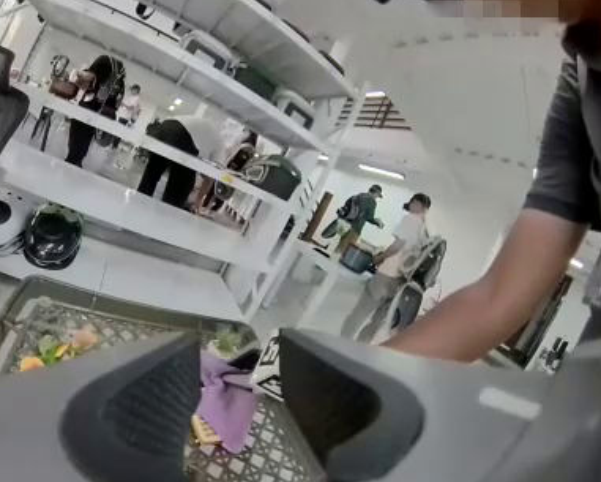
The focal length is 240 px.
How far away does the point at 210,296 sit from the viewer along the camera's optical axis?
62.76 inches

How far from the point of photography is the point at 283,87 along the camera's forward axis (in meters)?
1.609

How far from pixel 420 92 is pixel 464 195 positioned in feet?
7.889

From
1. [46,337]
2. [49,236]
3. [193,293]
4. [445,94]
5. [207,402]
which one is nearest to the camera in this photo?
[46,337]

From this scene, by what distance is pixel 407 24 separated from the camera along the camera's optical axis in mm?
1573

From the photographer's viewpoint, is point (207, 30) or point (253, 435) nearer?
point (253, 435)

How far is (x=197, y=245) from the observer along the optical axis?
46.44 inches

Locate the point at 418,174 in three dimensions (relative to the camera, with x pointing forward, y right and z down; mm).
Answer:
(4672, 2436, -1283)

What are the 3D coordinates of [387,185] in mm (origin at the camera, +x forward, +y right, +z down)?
(5065, 1885, -1147)

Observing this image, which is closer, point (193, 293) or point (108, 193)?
point (108, 193)

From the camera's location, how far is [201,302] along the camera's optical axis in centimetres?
145.0

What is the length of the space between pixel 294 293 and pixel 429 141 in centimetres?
260.4

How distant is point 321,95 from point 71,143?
256.4 cm

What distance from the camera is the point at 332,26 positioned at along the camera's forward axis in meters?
1.624

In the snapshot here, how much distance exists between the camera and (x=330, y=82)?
4.349 ft

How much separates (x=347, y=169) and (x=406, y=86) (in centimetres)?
346.3

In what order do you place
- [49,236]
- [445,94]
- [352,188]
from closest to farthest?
[49,236]
[445,94]
[352,188]

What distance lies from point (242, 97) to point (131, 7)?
5860mm

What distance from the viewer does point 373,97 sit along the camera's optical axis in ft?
15.350

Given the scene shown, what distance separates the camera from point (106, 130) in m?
0.699

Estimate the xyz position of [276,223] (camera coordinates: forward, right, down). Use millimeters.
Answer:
(1862, -182, -135)

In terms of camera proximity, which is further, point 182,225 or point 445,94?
point 445,94

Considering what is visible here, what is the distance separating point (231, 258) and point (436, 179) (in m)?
4.543
